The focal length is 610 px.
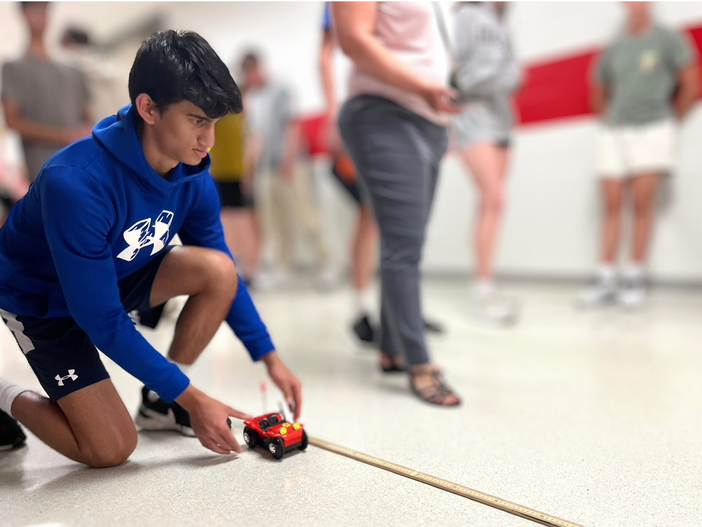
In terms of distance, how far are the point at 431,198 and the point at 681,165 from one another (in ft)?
5.96

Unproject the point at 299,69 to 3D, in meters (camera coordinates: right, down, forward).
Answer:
(-0.42, -1.55, 4.88)

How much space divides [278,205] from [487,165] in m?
2.36

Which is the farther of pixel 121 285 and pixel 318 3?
pixel 318 3

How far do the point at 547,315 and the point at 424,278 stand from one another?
5.12 ft

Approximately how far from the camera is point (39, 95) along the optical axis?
2624 millimetres

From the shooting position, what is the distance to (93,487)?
114 cm

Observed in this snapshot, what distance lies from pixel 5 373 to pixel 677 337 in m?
2.33

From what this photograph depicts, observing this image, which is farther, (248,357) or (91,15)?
(91,15)

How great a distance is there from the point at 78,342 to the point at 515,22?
3160 millimetres

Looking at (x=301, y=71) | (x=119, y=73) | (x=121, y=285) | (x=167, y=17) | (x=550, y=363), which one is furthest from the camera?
(x=167, y=17)

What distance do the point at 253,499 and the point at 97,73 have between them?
2.41 meters

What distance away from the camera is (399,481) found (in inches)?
45.7

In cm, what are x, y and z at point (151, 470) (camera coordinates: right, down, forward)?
(-40, 41, 121)

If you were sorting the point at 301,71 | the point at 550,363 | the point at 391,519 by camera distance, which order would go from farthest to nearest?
1. the point at 301,71
2. the point at 550,363
3. the point at 391,519

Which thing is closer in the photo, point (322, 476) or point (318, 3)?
point (322, 476)

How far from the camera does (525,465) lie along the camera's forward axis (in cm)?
124

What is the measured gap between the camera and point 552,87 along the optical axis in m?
3.44

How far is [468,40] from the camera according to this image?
8.33ft

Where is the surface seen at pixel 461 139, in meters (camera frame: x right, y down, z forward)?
(0.47, -0.53, 2.59)

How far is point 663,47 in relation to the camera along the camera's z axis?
2.82 meters

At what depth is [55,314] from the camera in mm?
1225

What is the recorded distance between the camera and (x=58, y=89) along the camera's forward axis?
2.66 meters
